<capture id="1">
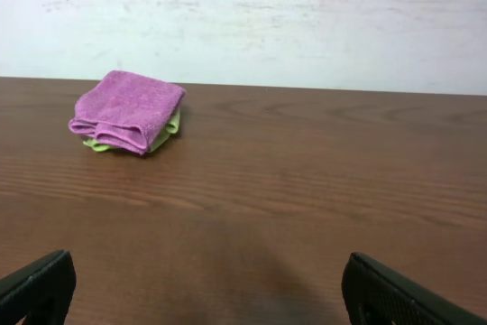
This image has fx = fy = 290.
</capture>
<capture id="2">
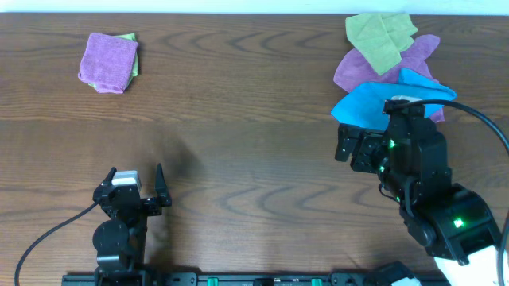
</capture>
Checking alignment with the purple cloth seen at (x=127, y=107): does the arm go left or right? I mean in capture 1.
left

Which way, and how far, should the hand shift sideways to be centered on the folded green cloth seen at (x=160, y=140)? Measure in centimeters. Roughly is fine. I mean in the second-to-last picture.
6 left

